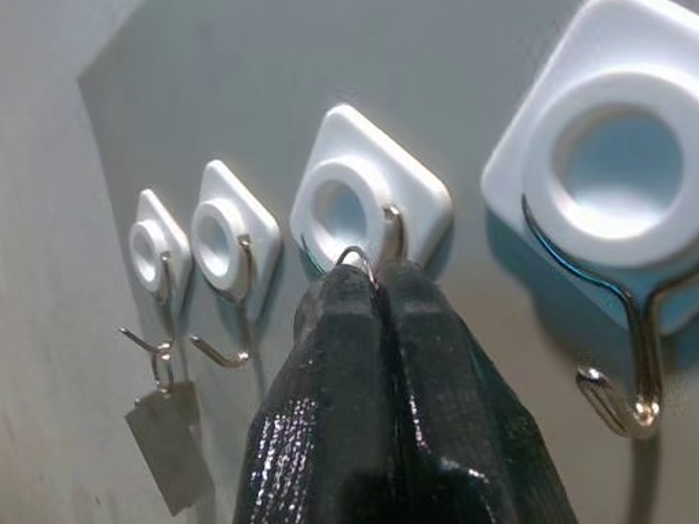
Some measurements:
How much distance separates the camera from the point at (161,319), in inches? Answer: It's about 9.5in away.
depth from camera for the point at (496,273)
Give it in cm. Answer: Roughly 10.7cm from the viewpoint.
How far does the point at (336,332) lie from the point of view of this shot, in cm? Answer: I'd estimate 7.4cm.
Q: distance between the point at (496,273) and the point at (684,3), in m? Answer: I'd say 0.051m.
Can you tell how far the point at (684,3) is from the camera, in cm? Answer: Around 7.6cm.
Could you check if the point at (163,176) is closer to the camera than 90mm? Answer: no
